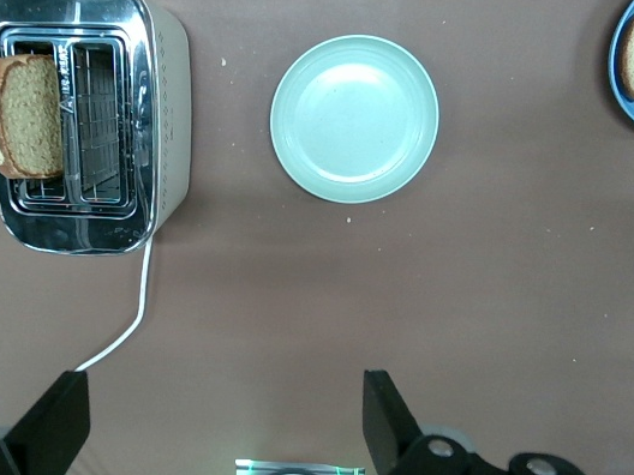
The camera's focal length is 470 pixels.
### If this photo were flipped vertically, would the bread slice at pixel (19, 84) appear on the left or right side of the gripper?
Left

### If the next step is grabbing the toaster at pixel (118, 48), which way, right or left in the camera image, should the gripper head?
Left

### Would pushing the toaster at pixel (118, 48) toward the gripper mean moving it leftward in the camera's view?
No

